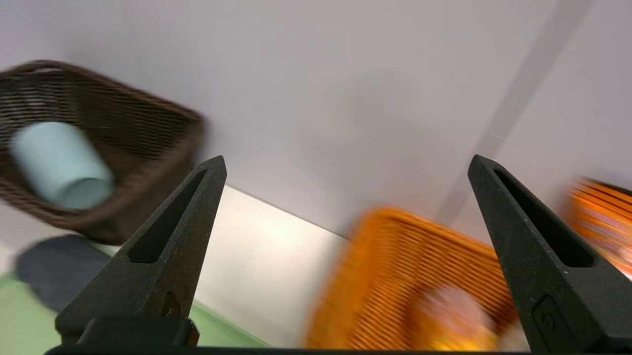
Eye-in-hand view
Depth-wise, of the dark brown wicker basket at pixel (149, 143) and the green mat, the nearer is the green mat.
